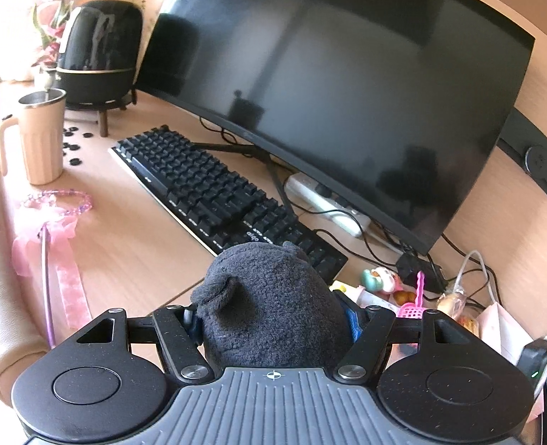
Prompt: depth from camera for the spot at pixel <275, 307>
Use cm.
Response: 9.8 centimetres

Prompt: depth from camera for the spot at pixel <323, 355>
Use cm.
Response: 9.1 centimetres

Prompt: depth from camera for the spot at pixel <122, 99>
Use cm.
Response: 52.5 centimetres

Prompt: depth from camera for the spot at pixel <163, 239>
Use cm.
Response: 33.2 centimetres

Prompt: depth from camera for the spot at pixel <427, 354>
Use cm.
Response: 6.2 centimetres

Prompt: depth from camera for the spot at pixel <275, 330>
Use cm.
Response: 9.3 centimetres

